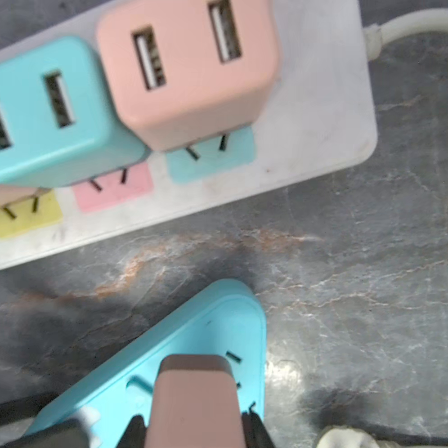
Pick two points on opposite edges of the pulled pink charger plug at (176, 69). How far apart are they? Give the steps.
True span ≈ 4.1 cm
Opposite edges: (108, 84), (279, 49)
Span in the image = √((279 − 108)² + (84 − 49)²) = 175 px
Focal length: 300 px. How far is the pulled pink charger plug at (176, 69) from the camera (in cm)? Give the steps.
Distance = focal length × true span / span in the image = 300 × 4.1 / 175 = 7.0 cm
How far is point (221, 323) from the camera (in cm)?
12.6
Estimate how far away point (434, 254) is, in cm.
14.6
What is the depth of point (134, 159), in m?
0.108
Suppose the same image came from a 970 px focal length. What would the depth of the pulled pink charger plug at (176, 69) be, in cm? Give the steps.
Distance = focal length × true span / span in the image = 970 × 4.1 / 175 = 22.7 cm
